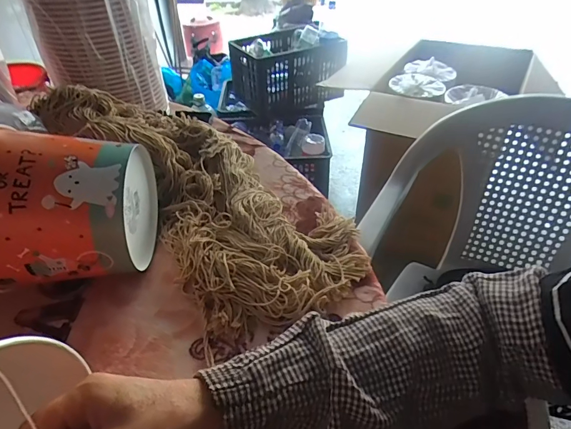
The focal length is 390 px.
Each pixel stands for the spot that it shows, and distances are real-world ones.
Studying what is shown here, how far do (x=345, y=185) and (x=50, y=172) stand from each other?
61.35 inches

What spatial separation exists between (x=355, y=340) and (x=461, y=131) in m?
0.635

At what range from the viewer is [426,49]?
4.206 feet

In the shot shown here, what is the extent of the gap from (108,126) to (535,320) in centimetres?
47.8

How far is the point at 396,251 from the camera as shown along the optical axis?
57.26 inches

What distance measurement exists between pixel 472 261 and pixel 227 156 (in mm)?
660

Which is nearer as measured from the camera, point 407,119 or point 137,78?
point 137,78

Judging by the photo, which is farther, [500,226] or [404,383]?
[500,226]

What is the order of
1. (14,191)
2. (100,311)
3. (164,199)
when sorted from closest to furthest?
(14,191) → (100,311) → (164,199)

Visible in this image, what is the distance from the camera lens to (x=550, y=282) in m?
0.288

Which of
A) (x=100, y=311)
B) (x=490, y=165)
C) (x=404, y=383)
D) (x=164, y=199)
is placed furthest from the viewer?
(x=490, y=165)

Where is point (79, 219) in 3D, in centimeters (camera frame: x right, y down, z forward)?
(-17.8, 0.5, 33.8)

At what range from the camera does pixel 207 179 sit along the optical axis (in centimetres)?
49.1

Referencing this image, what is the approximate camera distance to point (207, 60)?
2063 mm

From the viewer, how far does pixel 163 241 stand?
1.485ft

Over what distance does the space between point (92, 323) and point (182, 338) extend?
9.5 centimetres

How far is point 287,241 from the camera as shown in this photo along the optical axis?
0.429 m

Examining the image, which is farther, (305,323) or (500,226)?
(500,226)

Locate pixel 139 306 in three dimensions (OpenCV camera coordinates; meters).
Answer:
(-0.149, 0.094, 0.397)

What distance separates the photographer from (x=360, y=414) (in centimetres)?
26.3

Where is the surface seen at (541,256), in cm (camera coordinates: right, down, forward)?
(54.5, 8.8, 83.0)

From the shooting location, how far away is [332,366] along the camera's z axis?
0.271 m

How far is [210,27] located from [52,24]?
2.303 m
